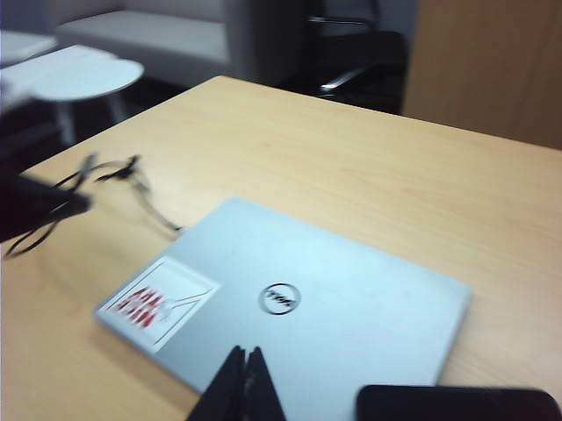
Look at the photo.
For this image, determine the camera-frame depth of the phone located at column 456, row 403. about 12.4 inches
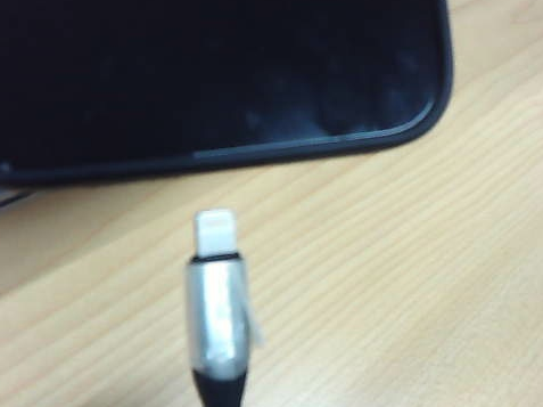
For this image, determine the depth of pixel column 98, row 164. about 2.6 inches
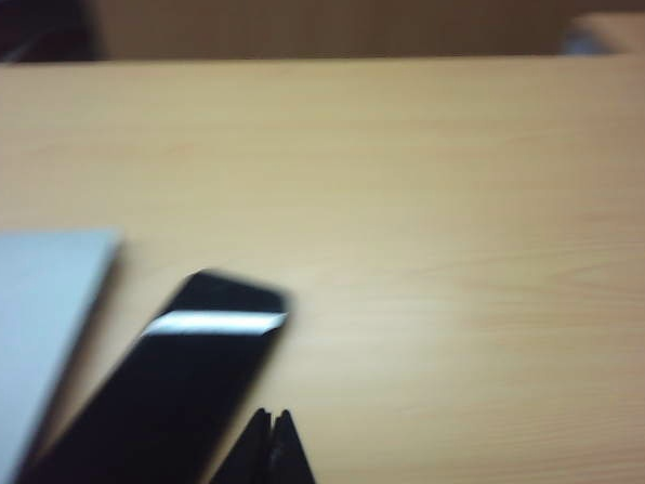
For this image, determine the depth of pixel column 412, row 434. about 10.9 inches
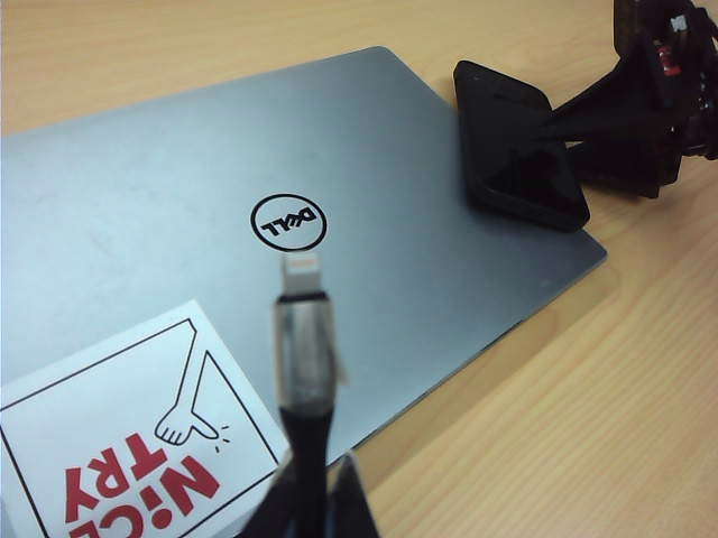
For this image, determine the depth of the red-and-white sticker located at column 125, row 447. about 7.5 inches
